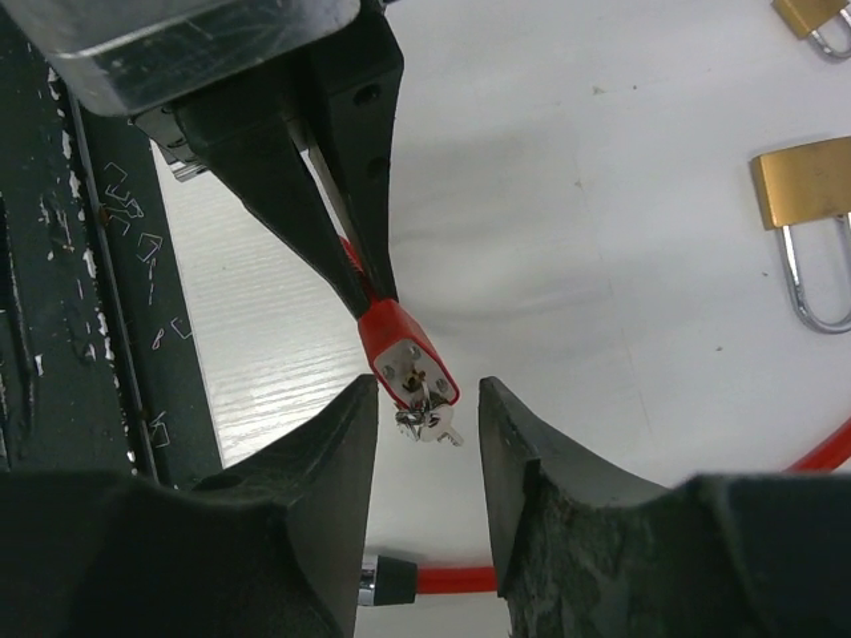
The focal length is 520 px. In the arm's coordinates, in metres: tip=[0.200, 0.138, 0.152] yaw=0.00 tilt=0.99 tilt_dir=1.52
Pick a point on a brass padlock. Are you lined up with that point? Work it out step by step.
Brass padlock: at (802, 25)
Where the gripper would land if lowered vertically: (424, 389)
Offset right in the picture ~ 0.244 m
Offset up in the picture ~ 0.222 m
Picture right, in the arm's axes = (cos(yaw), sin(yaw)) = (cos(0.00), sin(0.00)) = (1.000, 0.000)
Picture up, in the arm's axes = (-sin(yaw), cos(yaw)) = (0.000, 1.000)
Move = offset right * picture right + offset up * picture up = 0.244 * (1.000, 0.000) + 0.222 * (0.000, 1.000) = (0.244, 0.222) m
Goal = tip + move = (0.200, 0.138) + (0.244, 0.222) = (0.444, 0.360) m
Distance to move = sqrt(0.244**2 + 0.222**2) = 0.330 m
Lined up (within 0.02 m)? 0.330 >= 0.02, so no
